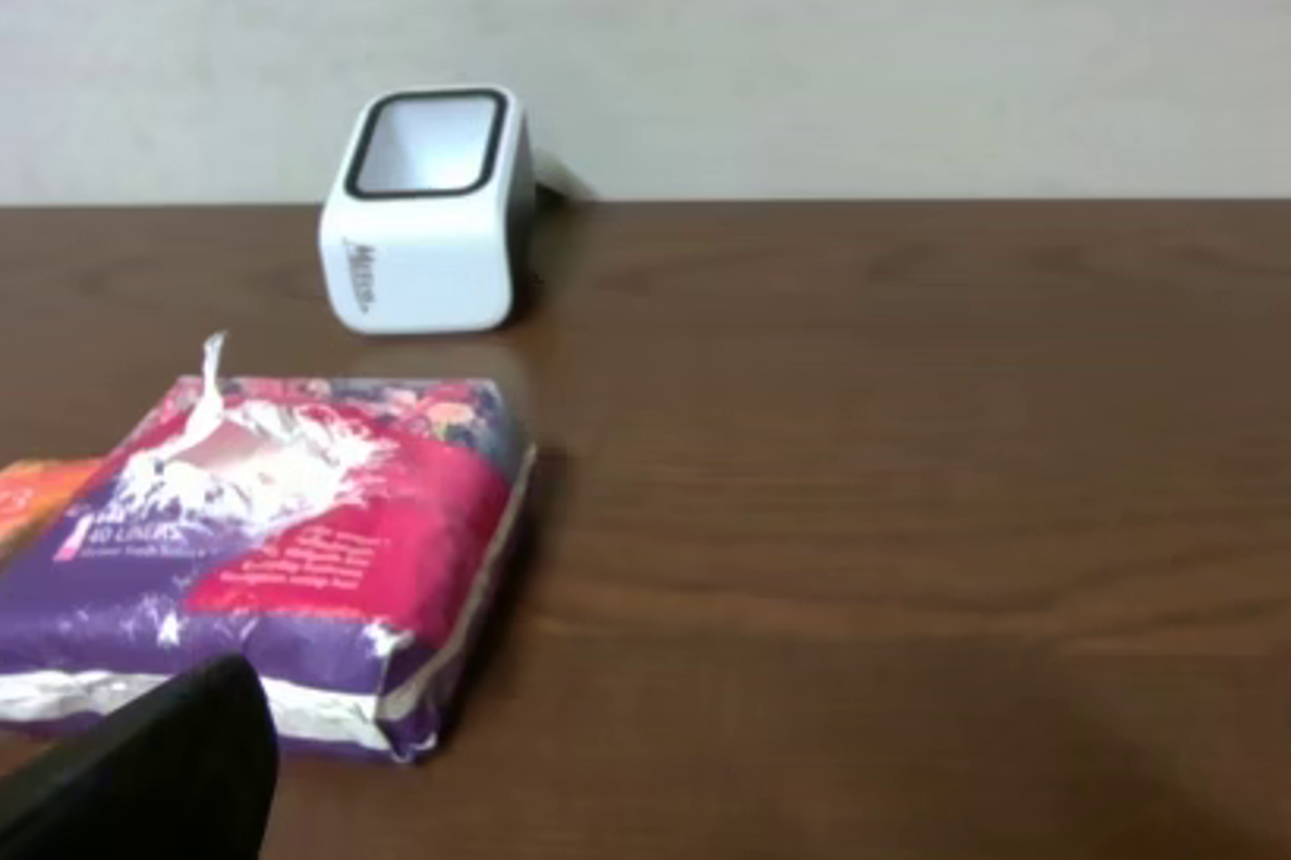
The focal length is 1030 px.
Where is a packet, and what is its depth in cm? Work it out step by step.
Position in the image: (281, 533)
Endpoints: (58, 523), (490, 593)
Apparent span = √((490 - 58)² + (593 - 523)²) = 438 px
Actual span ≈ 12.6 cm
Depth = focal length × actual span / apparent span = 1030 × 12.6 / 438 = 29.6 cm
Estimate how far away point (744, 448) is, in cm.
40.6
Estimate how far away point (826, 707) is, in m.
0.297
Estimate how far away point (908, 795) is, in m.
0.272
